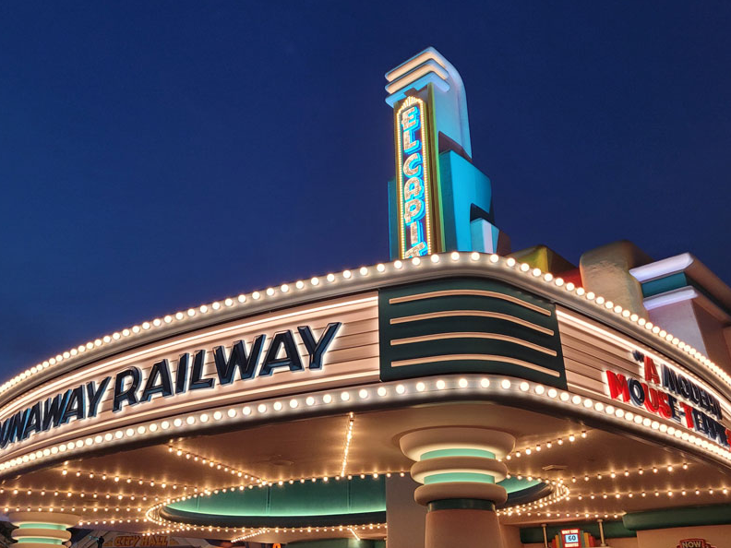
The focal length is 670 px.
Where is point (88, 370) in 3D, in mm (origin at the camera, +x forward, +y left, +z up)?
(11916, 4947, -1718)

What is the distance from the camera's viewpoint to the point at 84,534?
136ft

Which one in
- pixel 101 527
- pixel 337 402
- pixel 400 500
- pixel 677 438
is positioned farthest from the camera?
pixel 101 527

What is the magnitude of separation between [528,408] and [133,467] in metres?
7.74

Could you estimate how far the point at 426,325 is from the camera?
8586mm

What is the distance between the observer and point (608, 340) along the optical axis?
10313 millimetres

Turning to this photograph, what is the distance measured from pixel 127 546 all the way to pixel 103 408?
32.7m

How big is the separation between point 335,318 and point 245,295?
1.55m

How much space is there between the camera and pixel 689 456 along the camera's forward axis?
452 inches

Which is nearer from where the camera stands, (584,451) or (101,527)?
(584,451)

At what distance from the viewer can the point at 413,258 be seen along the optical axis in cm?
887

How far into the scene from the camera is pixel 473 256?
878 centimetres

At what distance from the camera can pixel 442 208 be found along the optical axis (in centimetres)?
1835

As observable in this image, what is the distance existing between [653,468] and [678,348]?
8.69 feet

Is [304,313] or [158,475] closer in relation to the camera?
[304,313]

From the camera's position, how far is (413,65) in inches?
814

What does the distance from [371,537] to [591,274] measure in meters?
11.2

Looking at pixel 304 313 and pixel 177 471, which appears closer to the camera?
pixel 304 313

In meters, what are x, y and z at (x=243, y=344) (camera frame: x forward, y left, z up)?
(9.74, 1.78, -1.02)

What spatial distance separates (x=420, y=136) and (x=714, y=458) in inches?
427

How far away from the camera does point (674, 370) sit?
11.7m

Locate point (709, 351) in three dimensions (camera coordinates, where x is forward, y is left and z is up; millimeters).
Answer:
(18041, -9164, -2051)

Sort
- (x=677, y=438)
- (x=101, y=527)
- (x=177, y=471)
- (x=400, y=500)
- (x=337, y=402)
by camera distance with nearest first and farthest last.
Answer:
1. (x=337, y=402)
2. (x=677, y=438)
3. (x=177, y=471)
4. (x=400, y=500)
5. (x=101, y=527)
